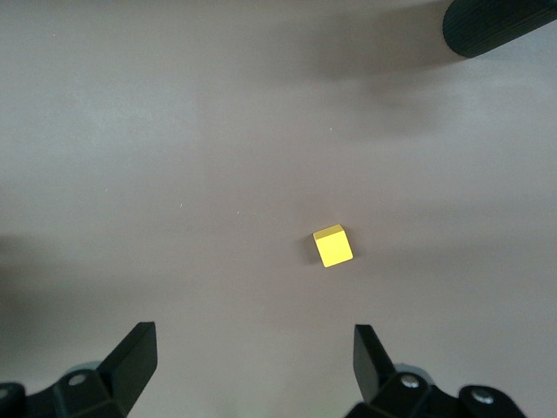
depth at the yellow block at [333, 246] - 54.5 centimeters.
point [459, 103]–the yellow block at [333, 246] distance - 31.1 centimeters.
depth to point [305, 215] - 58.1 centimeters.
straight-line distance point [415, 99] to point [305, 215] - 26.1 centimeters.
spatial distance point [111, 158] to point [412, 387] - 58.6 centimeters.
